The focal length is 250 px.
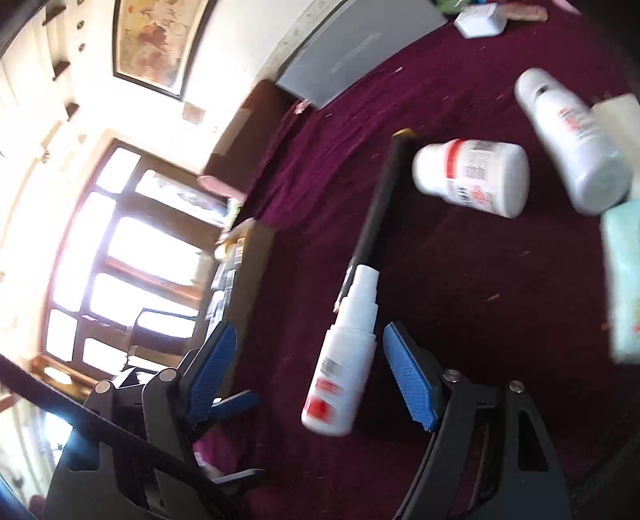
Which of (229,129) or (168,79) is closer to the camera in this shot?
(229,129)

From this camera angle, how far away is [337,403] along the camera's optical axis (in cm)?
10.1

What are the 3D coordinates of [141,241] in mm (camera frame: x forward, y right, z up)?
(2490, -2009, 270)

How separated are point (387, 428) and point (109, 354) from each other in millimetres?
2796

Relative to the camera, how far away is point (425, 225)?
0.13m

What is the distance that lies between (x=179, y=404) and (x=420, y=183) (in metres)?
0.14

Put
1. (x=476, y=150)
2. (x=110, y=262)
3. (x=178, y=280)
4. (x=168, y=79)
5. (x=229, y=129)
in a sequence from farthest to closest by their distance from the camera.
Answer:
(x=178, y=280) > (x=110, y=262) > (x=168, y=79) > (x=229, y=129) > (x=476, y=150)

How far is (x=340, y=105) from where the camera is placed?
315mm

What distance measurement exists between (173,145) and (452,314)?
339.2 cm

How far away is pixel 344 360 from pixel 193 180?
138.41 inches

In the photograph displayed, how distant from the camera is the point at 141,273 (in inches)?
95.46

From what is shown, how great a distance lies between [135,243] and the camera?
7.994 ft

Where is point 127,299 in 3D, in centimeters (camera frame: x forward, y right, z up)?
(222.4, -203.4, -40.8)

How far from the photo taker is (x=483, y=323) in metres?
0.09

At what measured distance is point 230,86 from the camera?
1.63 meters

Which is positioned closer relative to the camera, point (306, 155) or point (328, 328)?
point (328, 328)

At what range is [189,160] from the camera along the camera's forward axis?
2856 mm
